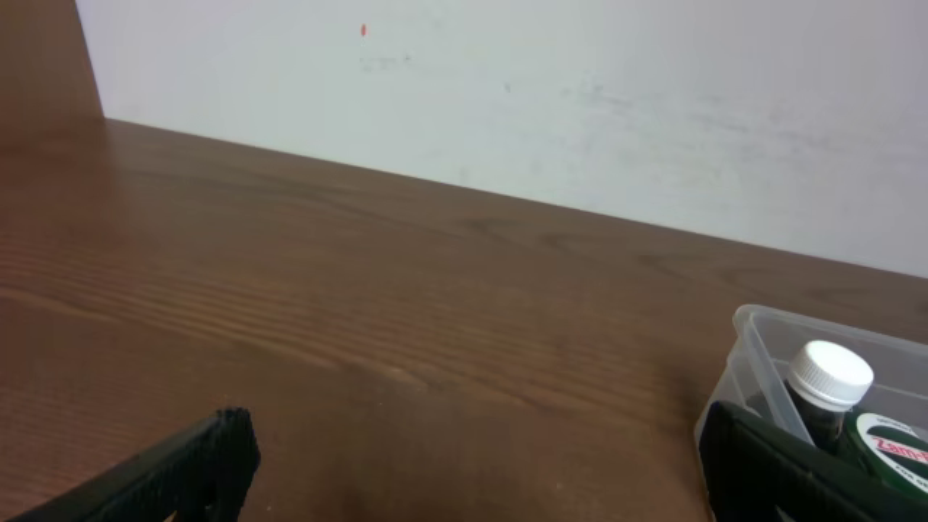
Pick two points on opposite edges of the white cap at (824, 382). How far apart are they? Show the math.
Physical size ≈ 3.2 cm
Edges: (811, 402), (846, 350)
Size in pixels = √((846 - 811)² + (402 - 350)²) = 63 px
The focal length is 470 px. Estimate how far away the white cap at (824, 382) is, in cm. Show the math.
Depth = focal length · physical size / size in pixels = 470 · 3.2 / 63 = 23.9 cm
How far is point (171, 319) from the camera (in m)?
0.340
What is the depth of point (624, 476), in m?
0.288
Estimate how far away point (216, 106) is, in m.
0.610
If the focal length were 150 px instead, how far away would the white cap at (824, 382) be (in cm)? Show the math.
Depth = focal length · physical size / size in pixels = 150 · 3.2 / 63 = 7.6 cm
